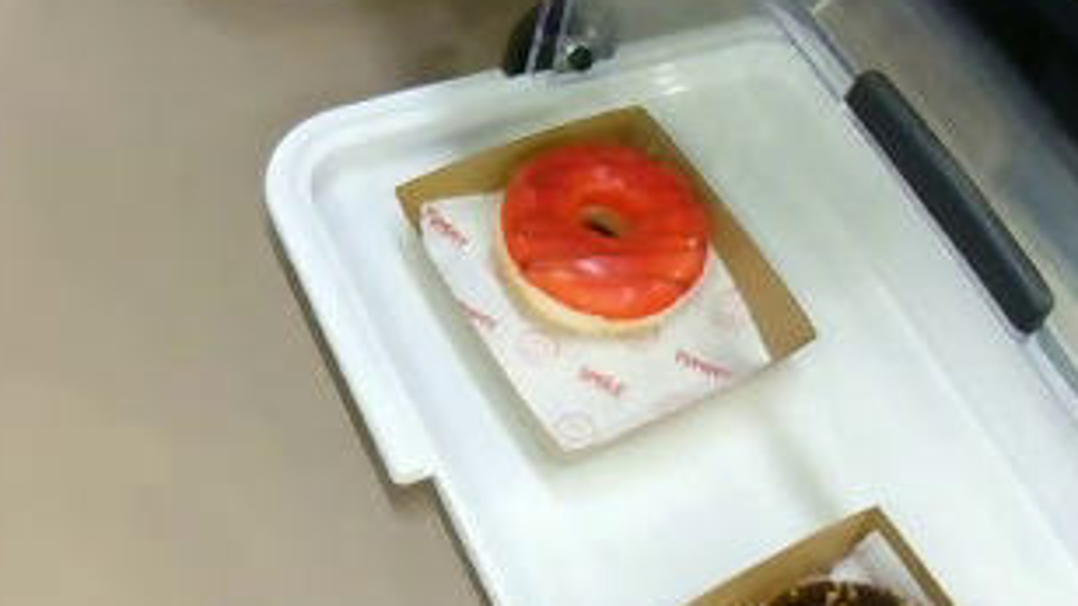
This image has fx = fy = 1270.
| true width of the red-glazed donut at pixel (607, 229) | 9 cm |
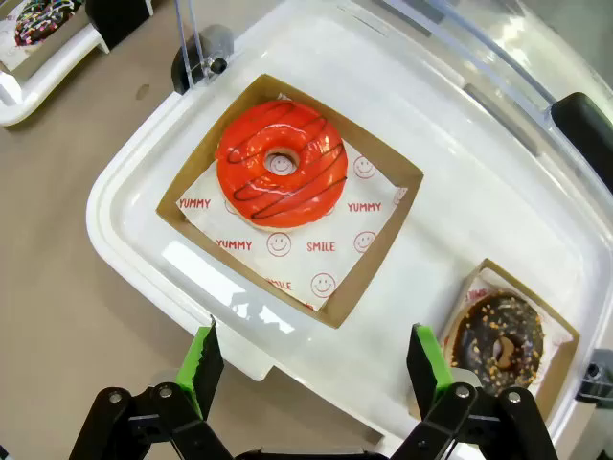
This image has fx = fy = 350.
| true width of the red glazed donut at pixel (271, 200) | 9 cm |
